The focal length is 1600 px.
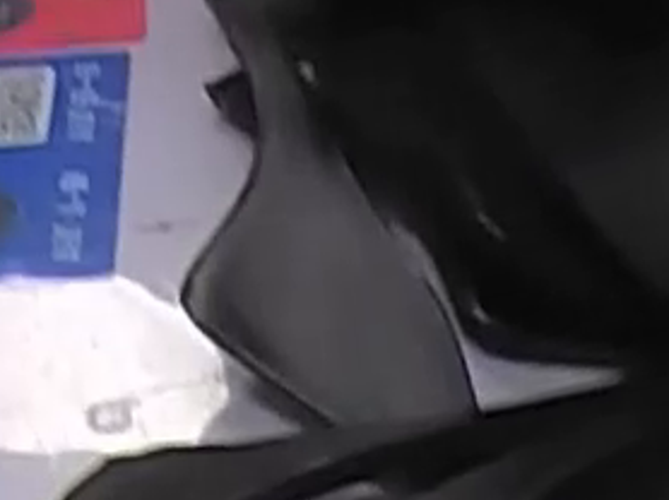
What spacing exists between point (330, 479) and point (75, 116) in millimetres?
252

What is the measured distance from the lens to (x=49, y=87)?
621 mm

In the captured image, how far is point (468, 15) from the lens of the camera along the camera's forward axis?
536mm

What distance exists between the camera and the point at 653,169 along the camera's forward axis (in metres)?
0.473

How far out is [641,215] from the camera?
463mm

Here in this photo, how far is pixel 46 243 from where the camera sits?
1.759 feet

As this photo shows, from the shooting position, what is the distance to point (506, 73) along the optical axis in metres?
0.559

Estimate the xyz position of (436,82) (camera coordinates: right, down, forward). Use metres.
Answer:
(0.035, -0.058, 0.569)

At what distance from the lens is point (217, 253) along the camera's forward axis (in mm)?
465

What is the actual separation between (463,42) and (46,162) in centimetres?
15.4

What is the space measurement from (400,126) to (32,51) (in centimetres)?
16.2

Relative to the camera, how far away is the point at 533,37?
543 mm

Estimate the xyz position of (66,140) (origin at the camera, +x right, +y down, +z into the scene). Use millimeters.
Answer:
(-99, -41, 591)

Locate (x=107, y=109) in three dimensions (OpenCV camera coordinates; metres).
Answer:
(-0.086, -0.053, 0.604)

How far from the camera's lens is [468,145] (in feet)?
1.937
